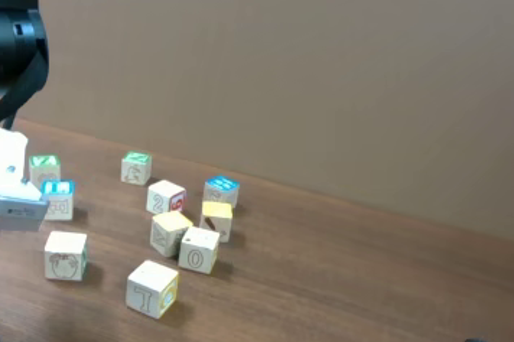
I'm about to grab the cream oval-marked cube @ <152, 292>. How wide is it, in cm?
I'd say 4.0 cm.
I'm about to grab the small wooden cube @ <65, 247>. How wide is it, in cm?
I'd say 3.3 cm.
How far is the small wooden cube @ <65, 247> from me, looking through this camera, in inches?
Somewhere near 15.1 in.
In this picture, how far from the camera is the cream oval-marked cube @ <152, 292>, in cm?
Somewhere near 35.6 cm.
